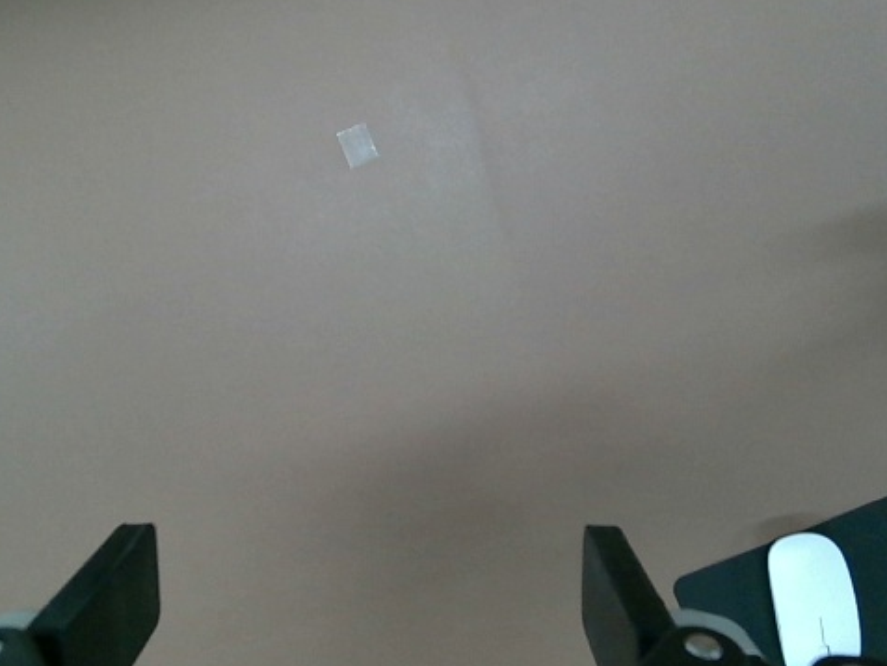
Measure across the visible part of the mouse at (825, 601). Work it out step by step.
True span ~ 6.0 cm
Opposite edges: (773, 612), (854, 596)
Span in the image = sqrt((854 - 773)**2 + (612 - 596)**2) = 83 px
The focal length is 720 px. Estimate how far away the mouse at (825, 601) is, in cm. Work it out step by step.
Distance from the camera = focal length * true span / span in the image = 720 * 6.0 / 83 = 52.0 cm
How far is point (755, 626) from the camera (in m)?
0.55
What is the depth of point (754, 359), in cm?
55.0
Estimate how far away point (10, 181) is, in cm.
58.3
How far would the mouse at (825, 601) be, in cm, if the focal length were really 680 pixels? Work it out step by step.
Distance from the camera = focal length * true span / span in the image = 680 * 6.0 / 83 = 49.2 cm
